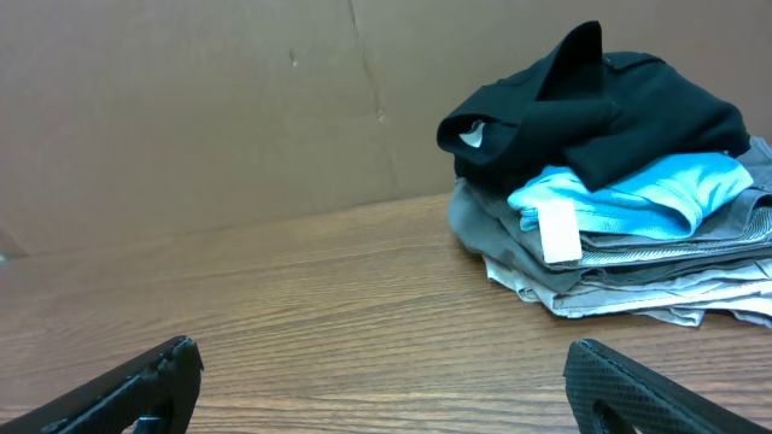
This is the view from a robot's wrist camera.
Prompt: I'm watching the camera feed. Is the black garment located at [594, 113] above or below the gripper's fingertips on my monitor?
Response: Above.

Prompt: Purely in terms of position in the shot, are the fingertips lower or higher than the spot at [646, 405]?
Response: Higher.

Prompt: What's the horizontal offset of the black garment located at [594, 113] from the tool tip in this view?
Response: Right: 16.9 cm.

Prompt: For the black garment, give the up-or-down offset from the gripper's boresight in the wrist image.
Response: Up: 1.5 cm.

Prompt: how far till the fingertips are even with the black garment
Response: 24.9 cm.

